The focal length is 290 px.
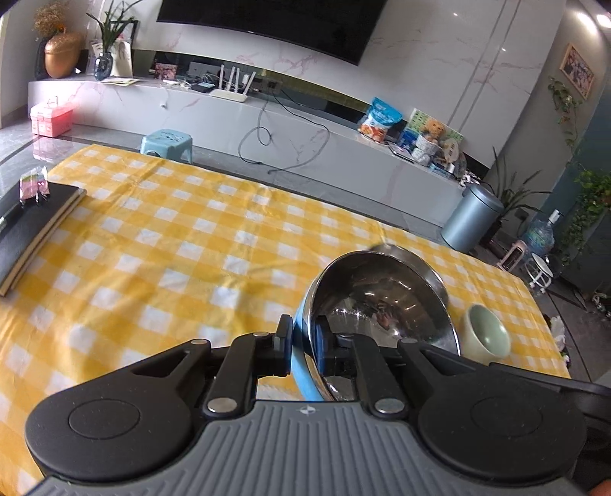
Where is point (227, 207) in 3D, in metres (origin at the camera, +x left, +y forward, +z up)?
(0.126, 0.439, 0.076)

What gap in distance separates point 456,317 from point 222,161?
1334 mm

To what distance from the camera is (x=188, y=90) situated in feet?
4.145

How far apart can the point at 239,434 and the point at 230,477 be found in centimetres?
1.2

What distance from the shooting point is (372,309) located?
20.3 cm

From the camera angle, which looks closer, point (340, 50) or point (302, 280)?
point (302, 280)

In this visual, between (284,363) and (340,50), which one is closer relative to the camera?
(284,363)

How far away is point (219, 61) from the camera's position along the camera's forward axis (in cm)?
134.5

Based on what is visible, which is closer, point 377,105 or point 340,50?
point 340,50

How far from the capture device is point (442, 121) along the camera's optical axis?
1.536m

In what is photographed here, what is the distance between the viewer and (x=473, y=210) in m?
1.446

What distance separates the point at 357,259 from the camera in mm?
192

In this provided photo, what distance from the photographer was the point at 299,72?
4.623 ft

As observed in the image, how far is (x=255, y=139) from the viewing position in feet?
4.650

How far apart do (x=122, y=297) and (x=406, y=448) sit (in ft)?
1.003

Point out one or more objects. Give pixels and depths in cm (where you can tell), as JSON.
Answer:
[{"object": "blue stool", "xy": [167, 140], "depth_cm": 108.9}, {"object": "yellow checked tablecloth", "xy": [172, 248], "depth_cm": 33.7}, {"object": "grey bin", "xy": [474, 217], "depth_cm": 145.7}, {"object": "black notebook", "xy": [34, 228]}]

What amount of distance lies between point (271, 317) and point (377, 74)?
1616 mm

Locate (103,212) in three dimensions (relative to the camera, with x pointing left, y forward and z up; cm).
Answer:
(29.3, 33.4, 6.2)
